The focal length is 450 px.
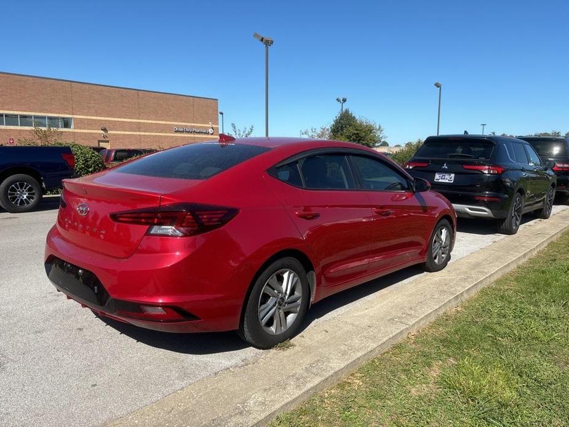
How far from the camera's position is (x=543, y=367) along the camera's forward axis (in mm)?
3043

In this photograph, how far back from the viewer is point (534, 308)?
4.12m

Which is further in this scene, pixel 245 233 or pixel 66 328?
pixel 66 328

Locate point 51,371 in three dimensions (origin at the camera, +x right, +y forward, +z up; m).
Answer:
(-1.51, 2.91, -1.02)

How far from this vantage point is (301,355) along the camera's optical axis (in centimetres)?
307

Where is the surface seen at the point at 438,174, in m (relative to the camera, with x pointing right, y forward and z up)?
(2.70, 7.83, 0.68)

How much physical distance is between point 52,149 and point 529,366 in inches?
398

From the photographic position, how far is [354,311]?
3.88 metres

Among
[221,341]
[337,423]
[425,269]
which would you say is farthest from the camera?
[425,269]

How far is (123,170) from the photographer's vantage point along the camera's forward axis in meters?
3.61

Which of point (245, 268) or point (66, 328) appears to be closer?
point (245, 268)

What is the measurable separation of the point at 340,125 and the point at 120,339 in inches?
1381

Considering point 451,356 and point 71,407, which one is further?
point 451,356

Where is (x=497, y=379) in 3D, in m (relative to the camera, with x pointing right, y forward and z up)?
(1.35, 2.83, -1.05)

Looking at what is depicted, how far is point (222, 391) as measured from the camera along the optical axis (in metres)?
2.61

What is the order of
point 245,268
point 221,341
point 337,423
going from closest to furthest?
point 337,423 < point 245,268 < point 221,341

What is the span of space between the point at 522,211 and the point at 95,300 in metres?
7.71

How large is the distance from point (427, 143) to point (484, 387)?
6.28 m

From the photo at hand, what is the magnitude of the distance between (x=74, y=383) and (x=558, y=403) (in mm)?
2920

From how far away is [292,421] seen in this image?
2412mm

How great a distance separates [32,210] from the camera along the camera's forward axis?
32.9 ft

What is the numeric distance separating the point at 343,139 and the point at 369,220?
26.0m

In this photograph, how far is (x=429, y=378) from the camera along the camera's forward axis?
287 cm
